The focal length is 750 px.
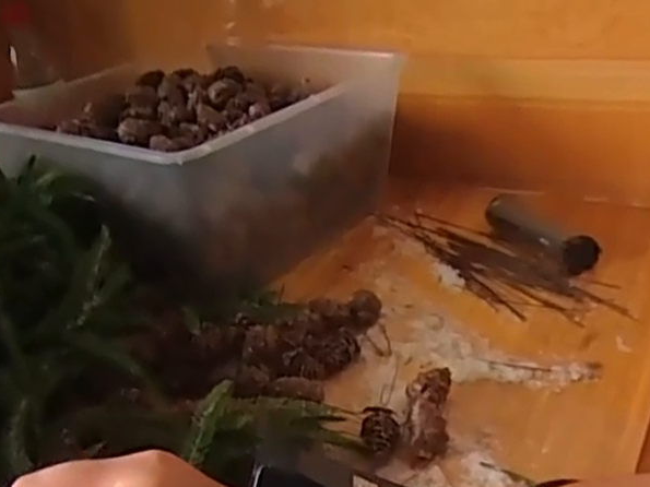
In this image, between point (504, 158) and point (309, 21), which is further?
point (309, 21)

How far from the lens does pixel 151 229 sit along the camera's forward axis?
1.934 ft

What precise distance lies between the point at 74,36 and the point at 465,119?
0.51 metres

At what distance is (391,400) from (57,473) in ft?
0.79

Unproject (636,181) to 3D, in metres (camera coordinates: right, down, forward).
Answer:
(0.287, -0.057, 0.696)

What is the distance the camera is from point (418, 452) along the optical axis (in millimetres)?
432

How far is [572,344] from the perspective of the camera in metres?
0.52

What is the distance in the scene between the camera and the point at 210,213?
0.57m

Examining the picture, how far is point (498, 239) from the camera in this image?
658 millimetres

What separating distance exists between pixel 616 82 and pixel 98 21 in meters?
0.61

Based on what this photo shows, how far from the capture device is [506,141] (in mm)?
750

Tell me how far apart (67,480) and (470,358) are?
11.86 inches

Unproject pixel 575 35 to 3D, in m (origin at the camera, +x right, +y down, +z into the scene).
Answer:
(0.224, -0.186, 0.674)

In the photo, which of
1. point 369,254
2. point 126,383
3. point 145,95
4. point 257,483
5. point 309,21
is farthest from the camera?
point 309,21

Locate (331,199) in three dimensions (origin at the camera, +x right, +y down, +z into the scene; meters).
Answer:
(0.006, -0.041, 0.692)

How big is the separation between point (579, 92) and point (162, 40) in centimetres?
50.9

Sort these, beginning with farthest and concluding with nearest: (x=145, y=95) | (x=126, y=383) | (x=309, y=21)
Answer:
1. (x=309, y=21)
2. (x=145, y=95)
3. (x=126, y=383)

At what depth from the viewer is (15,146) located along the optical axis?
645 mm

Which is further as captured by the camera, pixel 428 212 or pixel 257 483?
pixel 428 212

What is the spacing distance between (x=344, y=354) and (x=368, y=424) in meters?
0.08

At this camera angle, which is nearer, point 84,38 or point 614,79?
point 614,79

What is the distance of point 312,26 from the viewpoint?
87.7 centimetres

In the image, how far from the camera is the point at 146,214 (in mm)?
585
